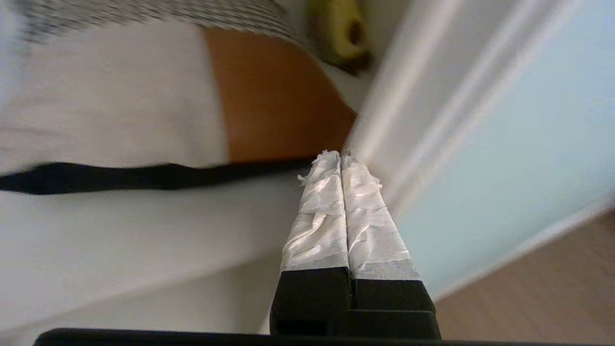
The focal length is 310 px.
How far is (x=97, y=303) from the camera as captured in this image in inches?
12.01

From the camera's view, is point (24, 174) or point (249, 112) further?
point (249, 112)

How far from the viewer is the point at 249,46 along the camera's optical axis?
484mm

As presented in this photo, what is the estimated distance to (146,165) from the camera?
0.315 m

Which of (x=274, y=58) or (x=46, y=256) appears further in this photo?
(x=274, y=58)

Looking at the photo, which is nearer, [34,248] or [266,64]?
[34,248]

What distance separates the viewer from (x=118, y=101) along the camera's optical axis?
34.4 cm

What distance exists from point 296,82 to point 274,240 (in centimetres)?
23.3

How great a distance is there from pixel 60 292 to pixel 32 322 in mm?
30

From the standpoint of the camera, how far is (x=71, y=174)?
0.287 m

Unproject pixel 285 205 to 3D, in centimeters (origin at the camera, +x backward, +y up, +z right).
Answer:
(-43.6, -4.0, -3.2)

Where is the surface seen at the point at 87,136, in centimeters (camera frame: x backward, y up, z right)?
(-30.9, 4.0, -21.9)

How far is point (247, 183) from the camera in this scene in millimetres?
446

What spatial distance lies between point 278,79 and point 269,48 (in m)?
0.075

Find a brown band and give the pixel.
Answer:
(276, 99)

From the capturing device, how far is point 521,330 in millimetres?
1041

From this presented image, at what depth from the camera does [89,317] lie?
0.971 feet

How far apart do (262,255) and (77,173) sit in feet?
0.683
